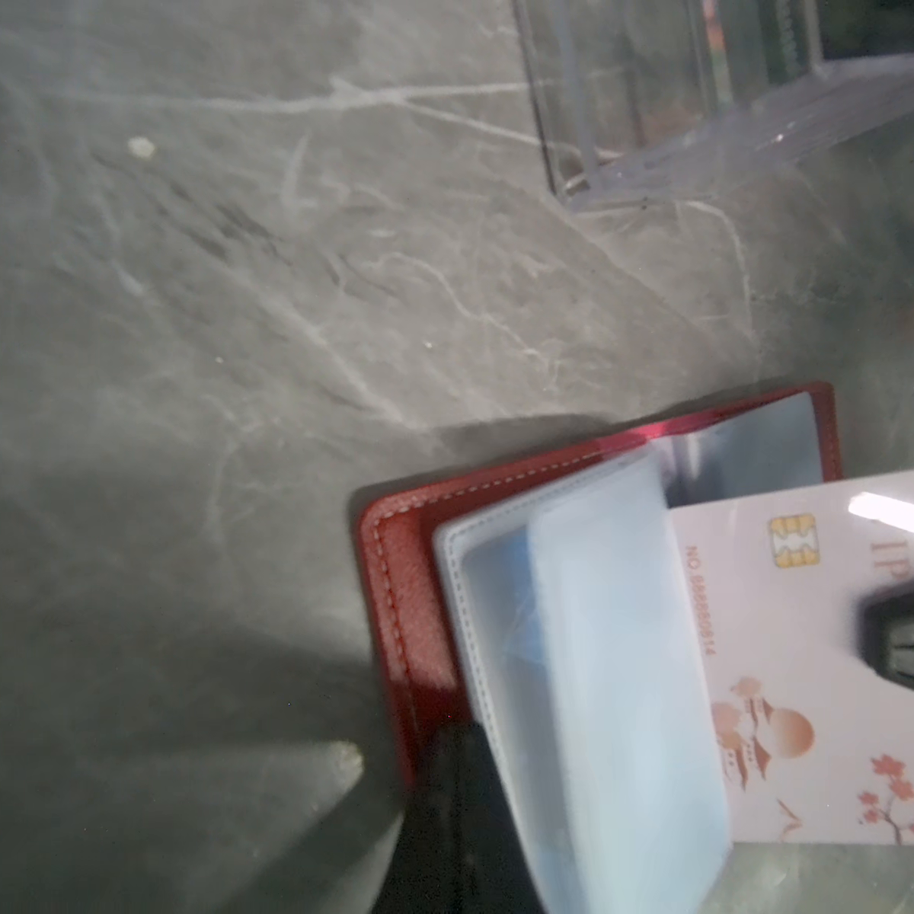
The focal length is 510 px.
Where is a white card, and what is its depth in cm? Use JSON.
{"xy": [810, 672], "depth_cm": 11.8}
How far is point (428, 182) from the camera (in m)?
0.101
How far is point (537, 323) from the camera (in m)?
0.113
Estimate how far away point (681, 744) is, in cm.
11.9
